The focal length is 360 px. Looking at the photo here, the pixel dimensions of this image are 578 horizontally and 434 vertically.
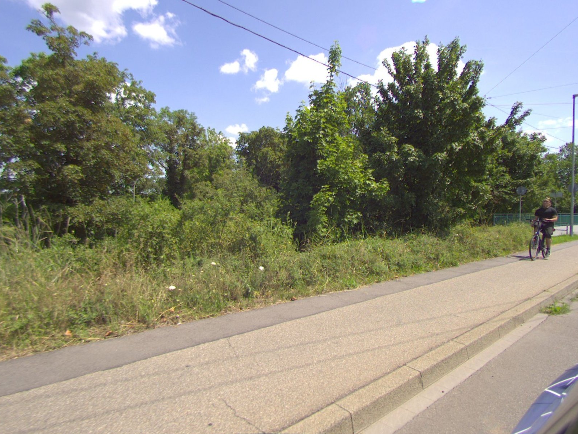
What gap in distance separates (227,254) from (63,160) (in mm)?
11778

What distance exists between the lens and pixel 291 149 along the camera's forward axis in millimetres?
9223

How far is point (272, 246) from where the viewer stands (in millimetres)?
5515

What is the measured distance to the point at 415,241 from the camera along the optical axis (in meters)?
8.90

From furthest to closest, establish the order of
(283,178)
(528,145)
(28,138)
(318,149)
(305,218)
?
(528,145) > (28,138) > (283,178) > (305,218) > (318,149)

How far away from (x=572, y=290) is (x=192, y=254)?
7325mm

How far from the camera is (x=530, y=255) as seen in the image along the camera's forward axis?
11.8m

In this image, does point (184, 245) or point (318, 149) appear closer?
point (184, 245)

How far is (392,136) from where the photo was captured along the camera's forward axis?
36.5ft

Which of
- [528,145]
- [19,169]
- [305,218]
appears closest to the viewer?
[305,218]

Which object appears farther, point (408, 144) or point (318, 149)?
point (408, 144)

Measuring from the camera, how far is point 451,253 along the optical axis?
9.62 meters

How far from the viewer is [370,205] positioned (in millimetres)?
11926

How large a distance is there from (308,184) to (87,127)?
1037 cm

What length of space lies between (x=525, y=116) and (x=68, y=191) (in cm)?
1492

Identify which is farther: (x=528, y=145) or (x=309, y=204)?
(x=528, y=145)

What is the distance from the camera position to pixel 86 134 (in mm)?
14013

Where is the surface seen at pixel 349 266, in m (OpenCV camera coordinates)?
(1.12, 0.88, 6.77)

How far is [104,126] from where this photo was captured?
44.4 feet

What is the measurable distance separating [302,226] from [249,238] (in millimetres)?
2131

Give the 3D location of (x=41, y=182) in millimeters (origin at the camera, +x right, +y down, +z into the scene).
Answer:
(-9939, -1345, 13833)

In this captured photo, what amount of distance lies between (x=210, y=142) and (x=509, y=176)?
27719 millimetres

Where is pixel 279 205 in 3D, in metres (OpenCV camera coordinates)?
(-0.26, -0.31, 9.88)
